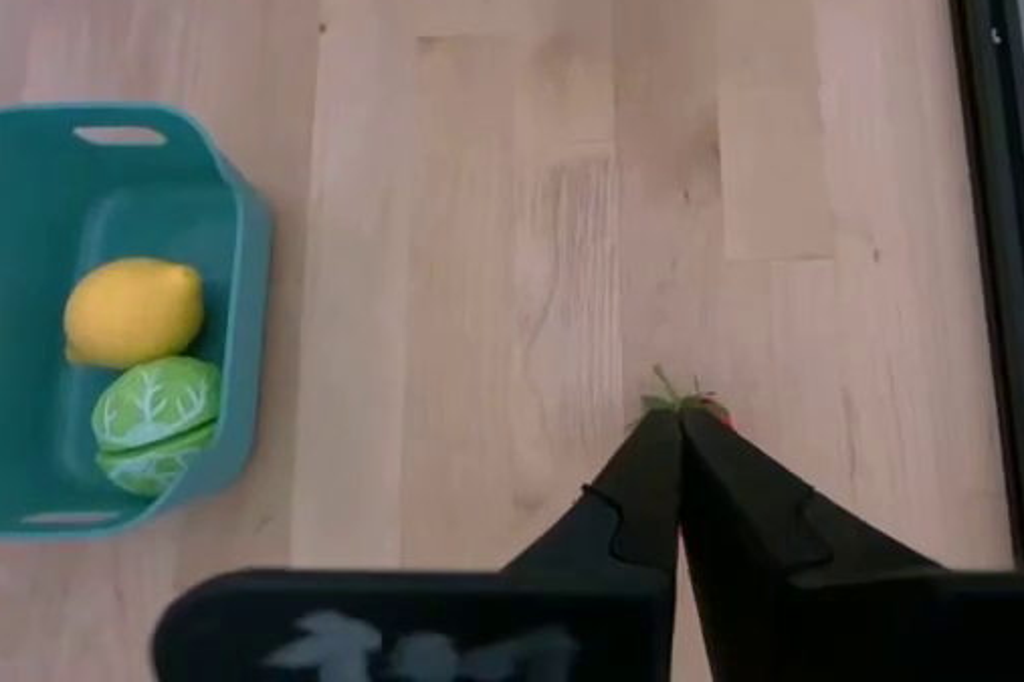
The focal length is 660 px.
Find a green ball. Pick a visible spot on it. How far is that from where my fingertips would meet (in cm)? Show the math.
Where the fingertips would meet: pixel (674, 433), depth ~ 10.9 cm
Green ball: pixel (156, 408), depth ~ 23.7 cm
Ahead = object depth - fingertip depth = 23.7 - 10.9 = 12.8 cm
Right of the fingertips ~ -17.6 cm
Down from the fingertips ~ 1.3 cm
Distance = sqrt(ahead**2 + right**2 + down**2) = sqrt(12.8**2 + (-17.6)**2 + 1.3**2) = 21.8 cm
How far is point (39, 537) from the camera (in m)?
0.214
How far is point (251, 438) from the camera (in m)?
0.267
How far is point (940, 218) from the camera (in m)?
0.290
